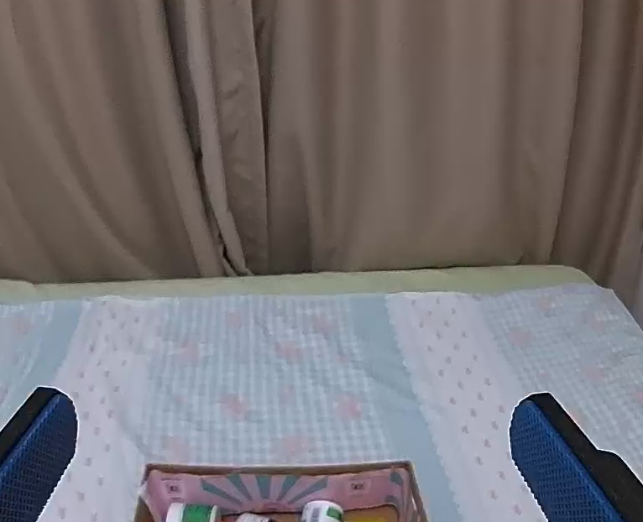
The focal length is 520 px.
does pixel <73, 494> sit closer to the lens than pixel <118, 300> does yes
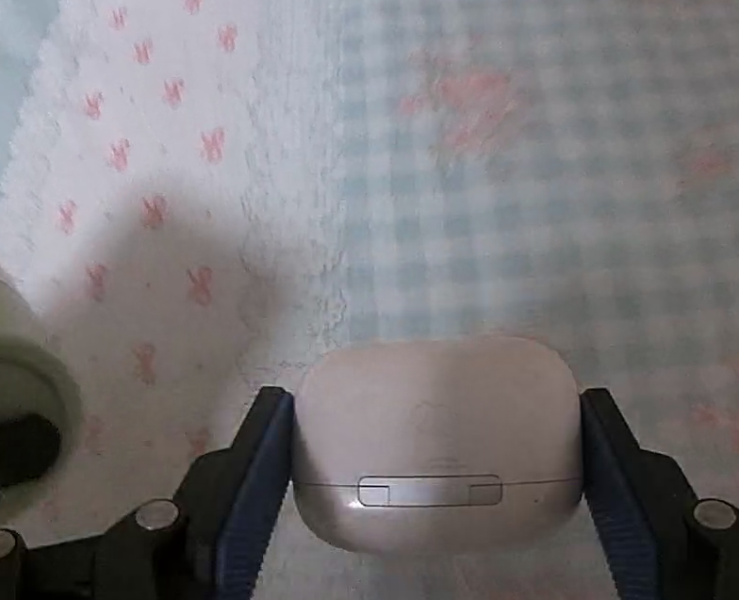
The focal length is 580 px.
does pixel <21, 78> sit closer to the lens than pixel <599, 30> does no
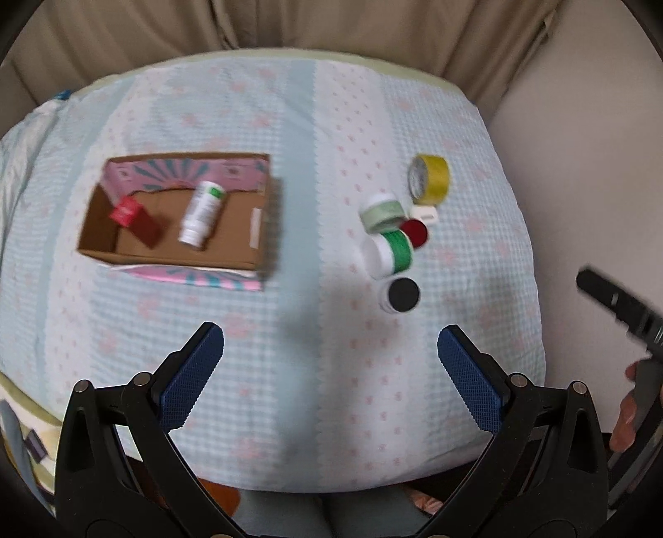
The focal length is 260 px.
does pixel <356, 450> sit closer to the lens than pixel <355, 222> does yes
